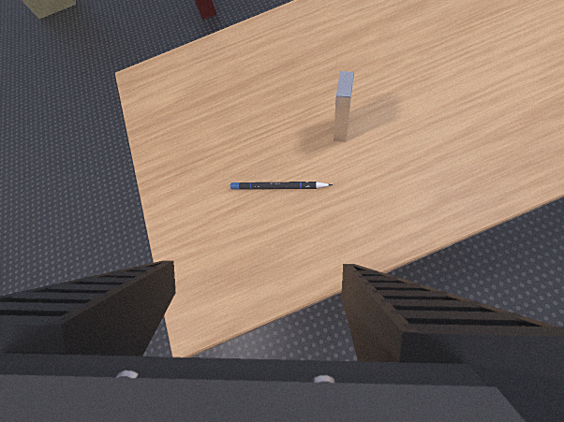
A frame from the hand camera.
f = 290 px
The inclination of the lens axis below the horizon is 68 deg.
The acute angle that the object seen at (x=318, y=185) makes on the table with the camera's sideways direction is 3 deg.
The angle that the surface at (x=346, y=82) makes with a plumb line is 90 deg.
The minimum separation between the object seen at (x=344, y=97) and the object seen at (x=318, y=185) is 7.0cm.
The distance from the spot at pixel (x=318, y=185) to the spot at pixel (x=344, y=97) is 11.3cm.
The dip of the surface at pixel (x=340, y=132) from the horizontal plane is 90 deg.
